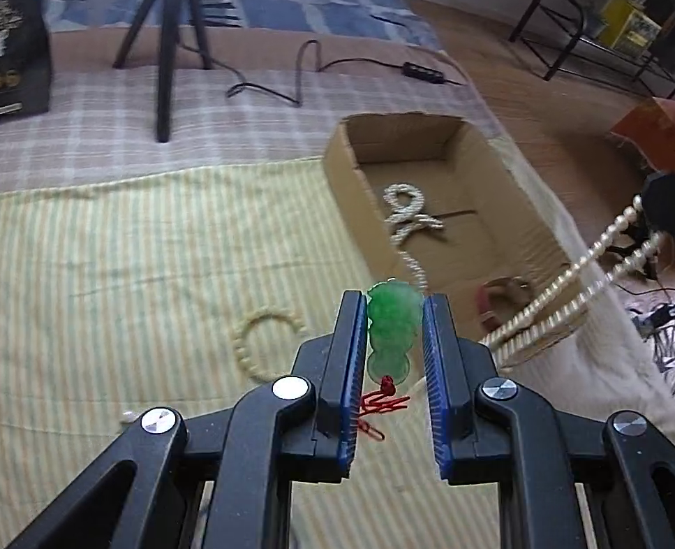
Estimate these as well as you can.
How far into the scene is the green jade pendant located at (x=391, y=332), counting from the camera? ~5.0 inches.
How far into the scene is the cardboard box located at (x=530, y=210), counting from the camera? ~15.8 inches.
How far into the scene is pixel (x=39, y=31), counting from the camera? ~11.1 inches.
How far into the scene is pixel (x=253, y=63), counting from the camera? ~19.0 inches.
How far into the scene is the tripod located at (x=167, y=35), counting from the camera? ~13.1 inches.
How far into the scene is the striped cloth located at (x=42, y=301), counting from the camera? ~10.5 inches.
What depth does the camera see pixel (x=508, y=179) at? ~16.3 inches.
